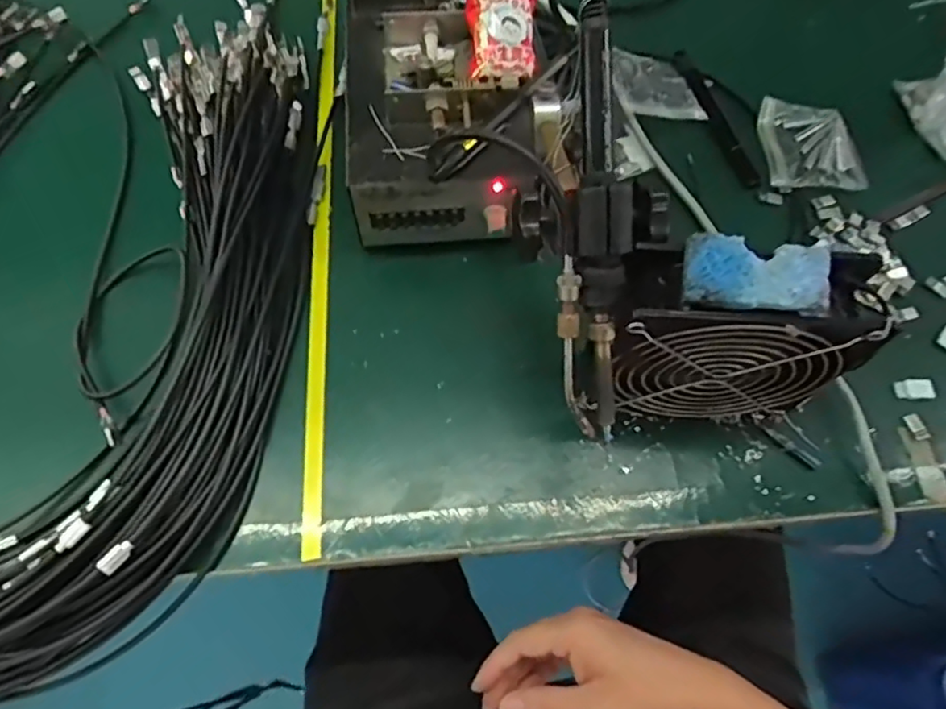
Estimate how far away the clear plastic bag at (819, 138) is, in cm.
47.9
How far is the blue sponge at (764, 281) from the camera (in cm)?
28.1
